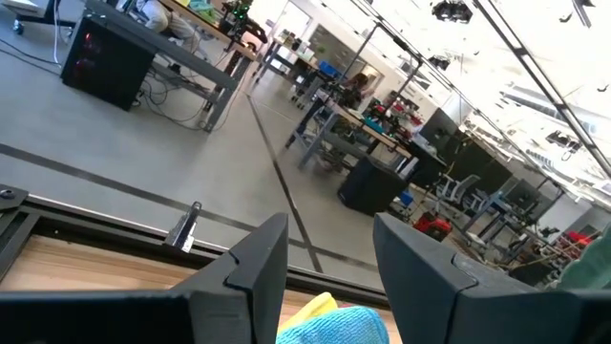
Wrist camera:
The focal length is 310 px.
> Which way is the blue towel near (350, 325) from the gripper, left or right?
right
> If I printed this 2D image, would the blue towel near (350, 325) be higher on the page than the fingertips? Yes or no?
no
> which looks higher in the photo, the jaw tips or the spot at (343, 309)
the jaw tips
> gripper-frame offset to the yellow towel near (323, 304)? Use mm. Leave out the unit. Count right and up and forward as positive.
[2, -124, 98]
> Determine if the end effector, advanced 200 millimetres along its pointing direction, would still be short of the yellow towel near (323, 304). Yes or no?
no
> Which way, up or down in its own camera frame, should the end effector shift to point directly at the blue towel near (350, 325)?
down
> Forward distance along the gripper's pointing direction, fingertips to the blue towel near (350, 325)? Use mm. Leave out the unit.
81
